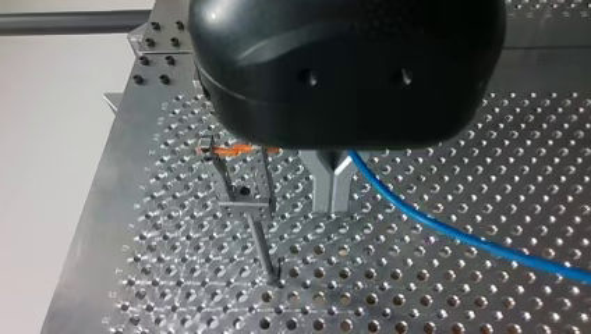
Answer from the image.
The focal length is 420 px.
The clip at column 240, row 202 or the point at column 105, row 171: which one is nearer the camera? the clip at column 240, row 202
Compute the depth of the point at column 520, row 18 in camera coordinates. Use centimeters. 48.5 centimeters
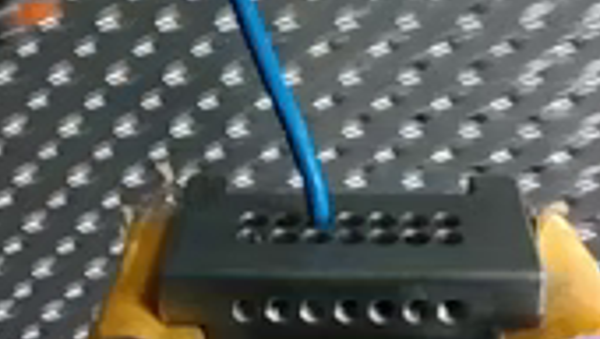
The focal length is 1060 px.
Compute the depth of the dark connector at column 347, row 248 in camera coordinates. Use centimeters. 11.9 centimeters
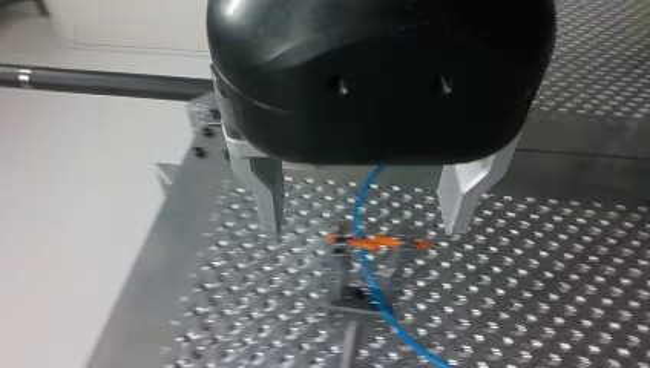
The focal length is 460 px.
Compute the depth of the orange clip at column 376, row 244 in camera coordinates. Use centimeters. 18.0 centimeters
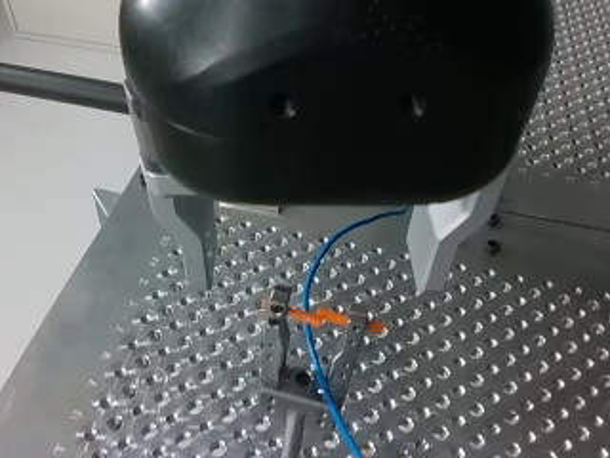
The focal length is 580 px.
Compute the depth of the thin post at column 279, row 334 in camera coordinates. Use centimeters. 18.9 centimeters
